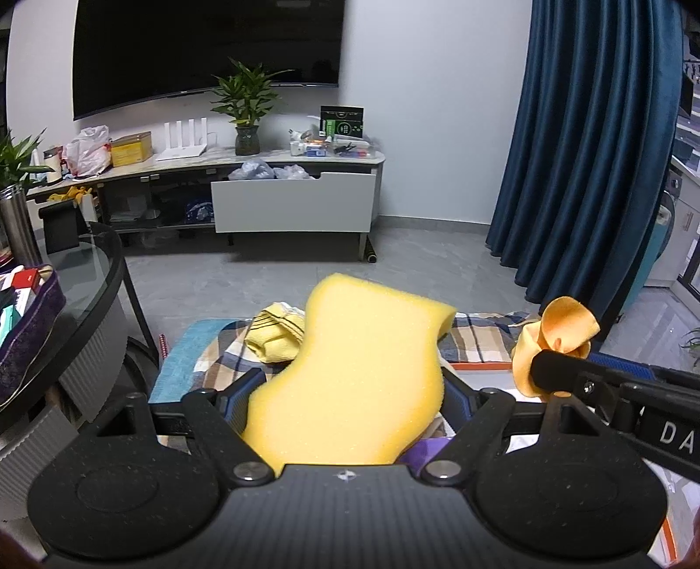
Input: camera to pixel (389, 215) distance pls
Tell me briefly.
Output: 1419mm.
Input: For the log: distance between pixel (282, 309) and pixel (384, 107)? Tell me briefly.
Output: ~1116mm
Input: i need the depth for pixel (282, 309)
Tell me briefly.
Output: Approximately 338mm.
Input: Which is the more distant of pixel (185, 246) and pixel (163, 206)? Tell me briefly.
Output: Looks like pixel (185, 246).
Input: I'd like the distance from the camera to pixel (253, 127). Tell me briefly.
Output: Depth: 986mm.
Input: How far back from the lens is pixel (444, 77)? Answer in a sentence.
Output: I'd estimate 1031mm.
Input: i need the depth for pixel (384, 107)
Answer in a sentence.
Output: I'd say 1118mm.
